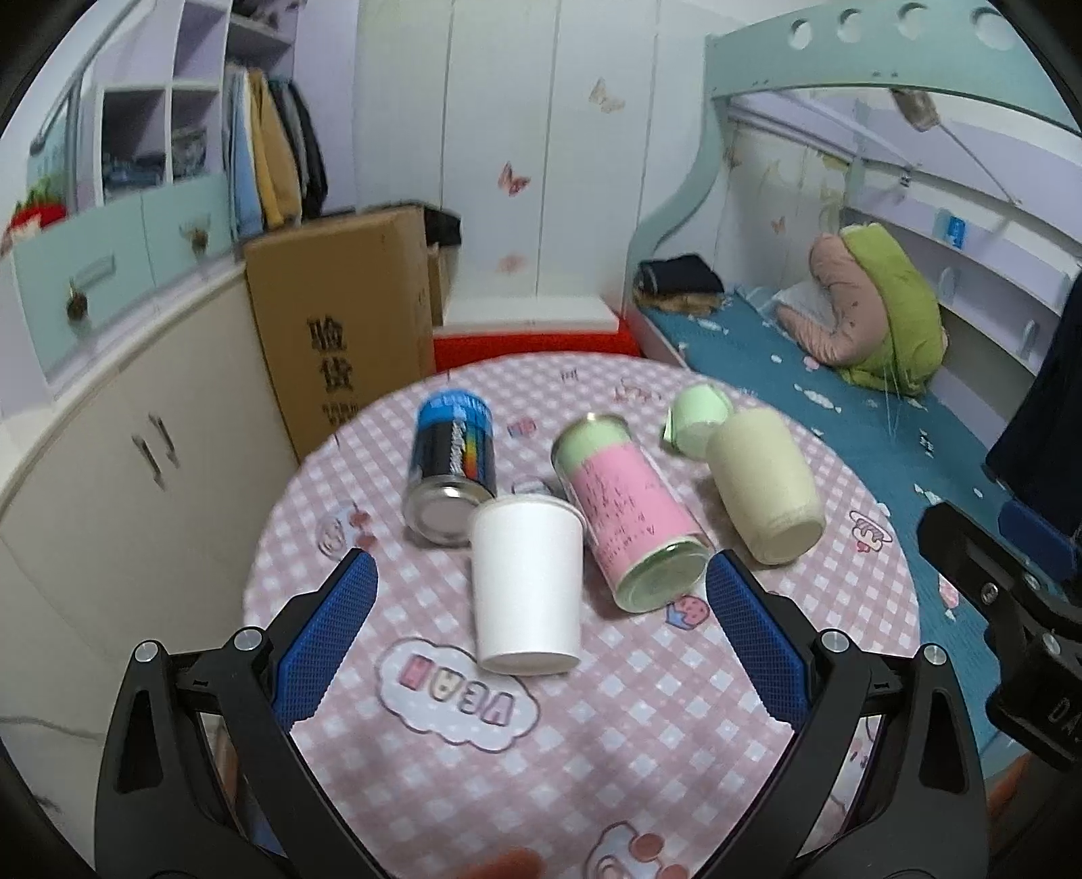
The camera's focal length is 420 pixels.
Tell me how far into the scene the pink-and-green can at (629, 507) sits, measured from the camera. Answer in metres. 0.236 m
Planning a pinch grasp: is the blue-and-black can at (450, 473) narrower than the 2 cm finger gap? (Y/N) N
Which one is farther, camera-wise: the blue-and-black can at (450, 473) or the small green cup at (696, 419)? The small green cup
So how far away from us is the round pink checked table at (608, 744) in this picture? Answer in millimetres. 175 mm
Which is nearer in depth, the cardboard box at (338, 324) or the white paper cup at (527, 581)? The white paper cup
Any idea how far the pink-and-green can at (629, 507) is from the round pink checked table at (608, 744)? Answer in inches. 5.5 in
